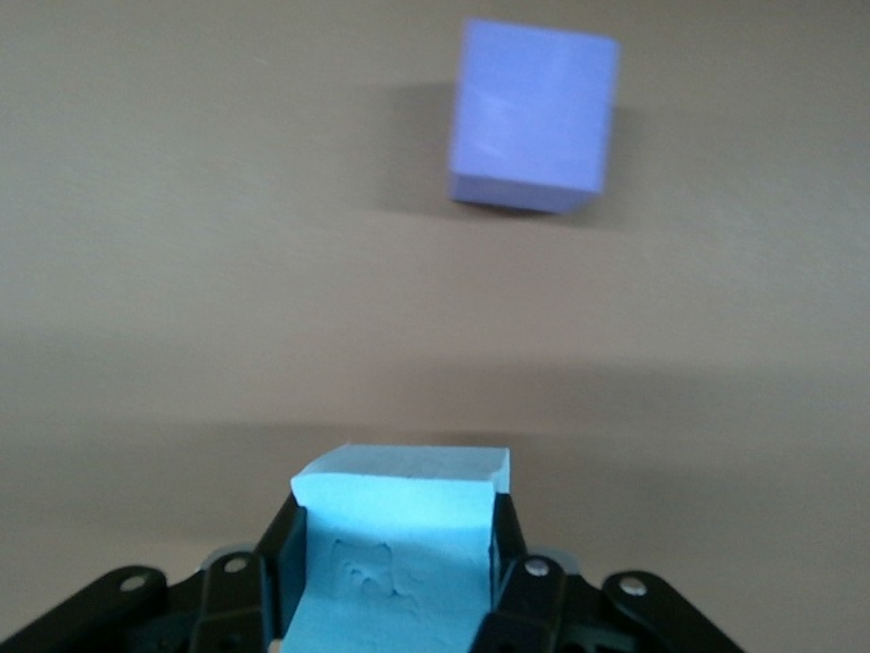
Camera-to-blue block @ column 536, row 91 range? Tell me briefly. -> Roughly 204 millimetres.
